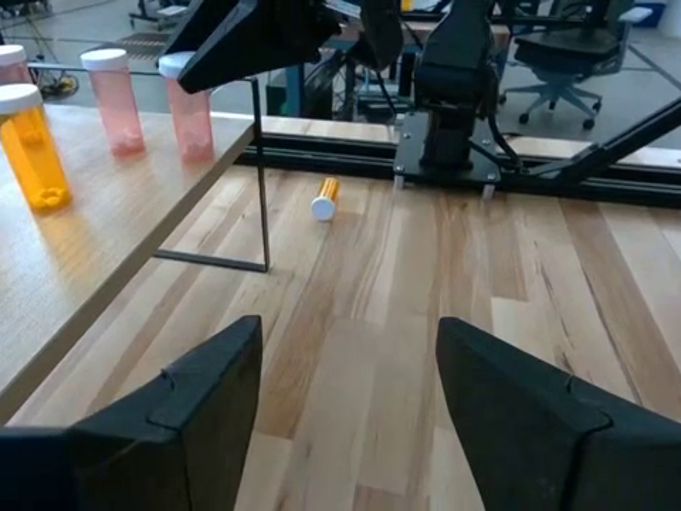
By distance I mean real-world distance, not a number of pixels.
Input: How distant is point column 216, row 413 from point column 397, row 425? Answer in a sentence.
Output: The Euclidean distance from point column 397, row 425 to point column 216, row 413 measures 26.2 cm.
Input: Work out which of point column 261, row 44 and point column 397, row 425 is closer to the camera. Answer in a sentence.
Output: Looking at point column 261, row 44 and point column 397, row 425, what sits nearer the lens is point column 261, row 44.
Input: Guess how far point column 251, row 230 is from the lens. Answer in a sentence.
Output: Point column 251, row 230 sits 49.3 cm from the camera.
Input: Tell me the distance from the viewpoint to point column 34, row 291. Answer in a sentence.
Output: From the viewpoint of this photo, point column 34, row 291 is 18.9 cm away.
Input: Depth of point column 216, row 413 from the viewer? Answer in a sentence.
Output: Looking through the camera, point column 216, row 413 is about 6.8 cm away.
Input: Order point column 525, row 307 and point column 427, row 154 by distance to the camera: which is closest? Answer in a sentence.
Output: Point column 525, row 307 and point column 427, row 154 differ in depth, and the closer of them is point column 525, row 307.
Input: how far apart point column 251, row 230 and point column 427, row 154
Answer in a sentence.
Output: The actual distance between point column 251, row 230 and point column 427, row 154 is close to 24.1 cm.
